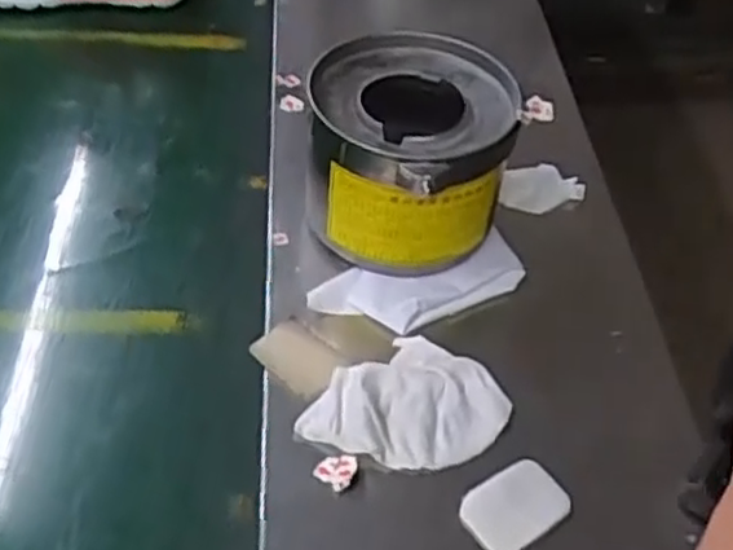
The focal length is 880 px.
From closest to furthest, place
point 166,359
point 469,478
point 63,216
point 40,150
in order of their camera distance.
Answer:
point 469,478 < point 166,359 < point 63,216 < point 40,150

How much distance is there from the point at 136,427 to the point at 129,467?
0.028 metres

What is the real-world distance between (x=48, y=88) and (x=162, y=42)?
0.389ft

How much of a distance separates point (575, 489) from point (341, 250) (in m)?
0.219

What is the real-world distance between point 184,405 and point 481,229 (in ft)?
0.765

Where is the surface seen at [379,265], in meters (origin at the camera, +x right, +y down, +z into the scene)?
(0.009, -0.007, 0.616)

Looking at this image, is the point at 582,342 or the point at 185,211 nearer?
the point at 582,342

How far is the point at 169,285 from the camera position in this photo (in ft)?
2.117

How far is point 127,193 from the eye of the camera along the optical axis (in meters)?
0.706

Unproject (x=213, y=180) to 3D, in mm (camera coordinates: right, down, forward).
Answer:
(-123, -76, 701)

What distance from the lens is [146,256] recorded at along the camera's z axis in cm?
66.5

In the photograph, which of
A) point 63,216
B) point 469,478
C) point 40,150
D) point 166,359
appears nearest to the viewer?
point 469,478

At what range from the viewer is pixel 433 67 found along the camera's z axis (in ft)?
2.054

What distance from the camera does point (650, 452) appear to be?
54.7 centimetres

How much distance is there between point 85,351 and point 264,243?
0.145m

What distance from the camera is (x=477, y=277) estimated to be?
0.620 meters

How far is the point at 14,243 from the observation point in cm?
66.3

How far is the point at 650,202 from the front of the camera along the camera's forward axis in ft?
5.856

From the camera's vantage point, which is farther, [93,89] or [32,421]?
[93,89]

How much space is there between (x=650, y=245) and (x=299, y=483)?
4.300 feet

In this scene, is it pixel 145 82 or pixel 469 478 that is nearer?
pixel 469 478

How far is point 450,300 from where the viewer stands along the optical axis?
0.603 m

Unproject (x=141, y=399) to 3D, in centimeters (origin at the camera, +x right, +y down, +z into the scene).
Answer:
(-14.7, 8.1, 57.6)
